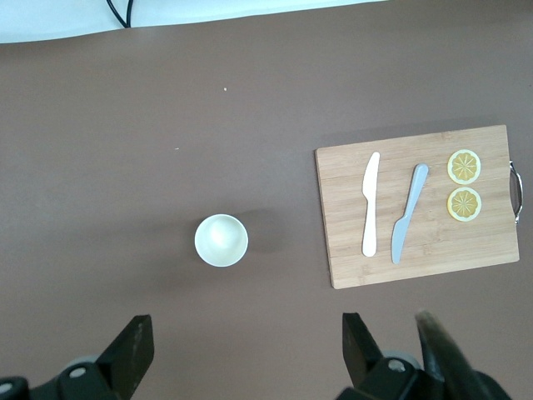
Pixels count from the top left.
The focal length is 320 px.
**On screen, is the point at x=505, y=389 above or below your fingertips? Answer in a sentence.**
In the image, the point at x=505, y=389 is below the fingertips.

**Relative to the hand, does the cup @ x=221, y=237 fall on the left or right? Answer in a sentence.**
Measured against the claw, the cup @ x=221, y=237 lies left.

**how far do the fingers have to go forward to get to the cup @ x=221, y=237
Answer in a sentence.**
Looking down the gripper's axis, the fingertips are behind the cup @ x=221, y=237 by 0.372 metres.

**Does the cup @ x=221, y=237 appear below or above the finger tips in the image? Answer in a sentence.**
In the image, the cup @ x=221, y=237 is above the finger tips.

